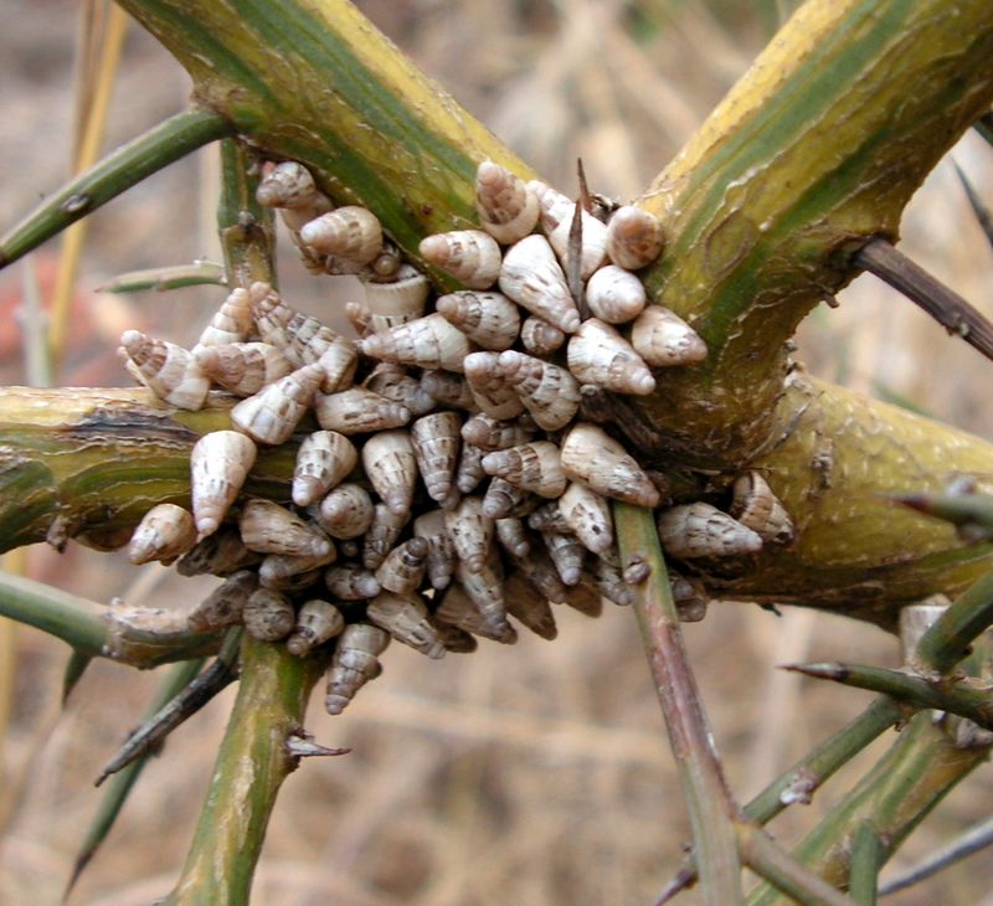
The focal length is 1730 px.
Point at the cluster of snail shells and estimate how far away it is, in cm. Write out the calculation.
Position in the image: (428, 435)
Opposite edges: (130, 554), (691, 330)
Span in the image = sqrt((691 - 130)**2 + (554 - 330)**2) = 604 px
True span ~ 6.3 cm
Depth = focal length * true span / span in the image = 1730 * 6.3 / 604 = 18.0 cm
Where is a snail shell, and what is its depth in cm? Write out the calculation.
Position in the image: (421, 344)
Opposite edges: (359, 343), (471, 345)
Span in the image = sqrt((471 - 359)**2 + (345 - 343)**2) = 112 px
True span ~ 1.1 cm
Depth = focal length * true span / span in the image = 1730 * 1.1 / 112 = 17.0 cm
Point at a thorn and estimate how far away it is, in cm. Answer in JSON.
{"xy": [309, 747], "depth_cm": 17.5}
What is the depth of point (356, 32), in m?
0.174
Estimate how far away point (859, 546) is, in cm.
19.6
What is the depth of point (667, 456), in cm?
18.0
